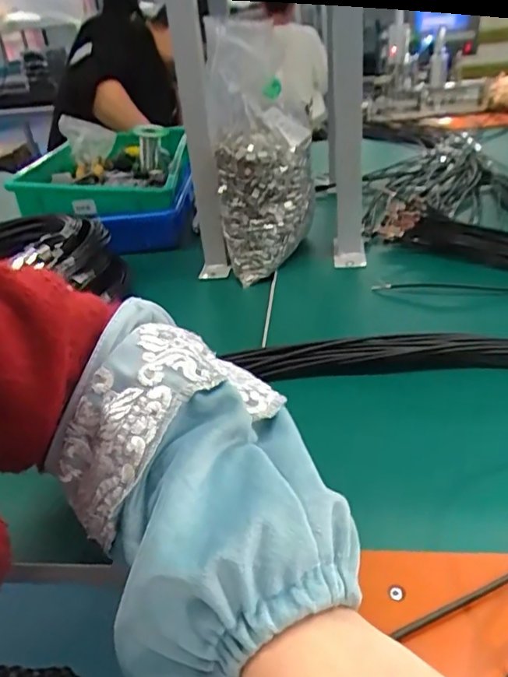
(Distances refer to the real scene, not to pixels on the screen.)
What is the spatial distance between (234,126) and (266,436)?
46.0 cm

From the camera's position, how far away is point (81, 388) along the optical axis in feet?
0.989

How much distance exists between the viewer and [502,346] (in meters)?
0.450

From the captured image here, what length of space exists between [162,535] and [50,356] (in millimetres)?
114

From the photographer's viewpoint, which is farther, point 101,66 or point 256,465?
point 101,66

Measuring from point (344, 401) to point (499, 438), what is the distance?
12.0cm

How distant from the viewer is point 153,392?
0.278 m

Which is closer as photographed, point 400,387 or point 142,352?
point 142,352

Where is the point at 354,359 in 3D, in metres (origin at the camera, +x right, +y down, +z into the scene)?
(0.090, 0.019, 0.472)

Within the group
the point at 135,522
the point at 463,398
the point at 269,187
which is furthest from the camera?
the point at 269,187

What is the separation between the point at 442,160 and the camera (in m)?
1.071

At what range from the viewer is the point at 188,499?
23.1 centimetres

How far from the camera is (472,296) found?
574 mm

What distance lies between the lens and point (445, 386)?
0.444m

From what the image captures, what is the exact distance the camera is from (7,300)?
0.269 meters

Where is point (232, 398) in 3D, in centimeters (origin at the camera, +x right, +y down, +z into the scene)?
(-1.1, 3.2, 27.9)

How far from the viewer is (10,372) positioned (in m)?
0.259

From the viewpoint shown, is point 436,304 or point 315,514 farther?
point 436,304

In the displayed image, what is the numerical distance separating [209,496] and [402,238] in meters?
0.555

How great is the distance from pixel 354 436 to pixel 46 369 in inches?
9.55

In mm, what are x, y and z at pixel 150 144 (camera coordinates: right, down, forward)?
(-192, -361, 989)

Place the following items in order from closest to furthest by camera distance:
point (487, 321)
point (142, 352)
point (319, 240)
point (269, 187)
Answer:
point (142, 352) → point (487, 321) → point (269, 187) → point (319, 240)

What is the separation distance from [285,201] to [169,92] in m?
1.120
